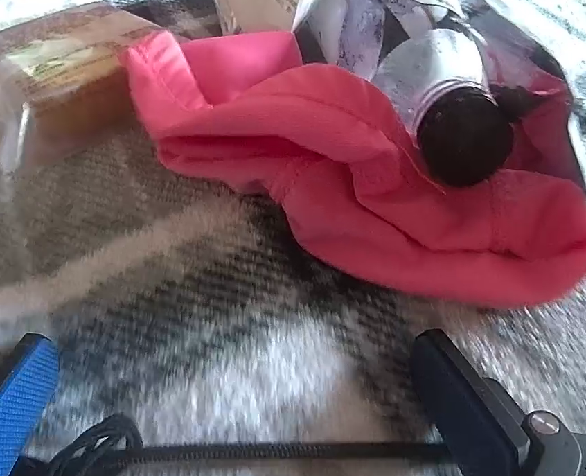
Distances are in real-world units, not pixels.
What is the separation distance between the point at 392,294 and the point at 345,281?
0.051ft

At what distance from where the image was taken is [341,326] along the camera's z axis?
0.485 ft

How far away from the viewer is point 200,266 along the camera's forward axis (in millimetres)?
160

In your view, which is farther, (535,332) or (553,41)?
(553,41)

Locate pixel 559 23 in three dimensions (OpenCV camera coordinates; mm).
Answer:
(185, -142, 284)

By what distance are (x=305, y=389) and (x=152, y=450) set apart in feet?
0.146

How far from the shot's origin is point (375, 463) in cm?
12.0

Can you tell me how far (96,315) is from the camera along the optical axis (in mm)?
147

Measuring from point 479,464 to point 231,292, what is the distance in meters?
0.096

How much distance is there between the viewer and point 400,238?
0.153 metres

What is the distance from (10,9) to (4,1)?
0.073ft

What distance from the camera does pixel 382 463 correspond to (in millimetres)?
120

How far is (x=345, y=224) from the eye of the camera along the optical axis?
15.3 centimetres

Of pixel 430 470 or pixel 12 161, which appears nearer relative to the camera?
pixel 430 470

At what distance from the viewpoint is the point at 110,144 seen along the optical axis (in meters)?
0.196

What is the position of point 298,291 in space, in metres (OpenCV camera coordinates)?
(0.002, 0.016, 0.156)
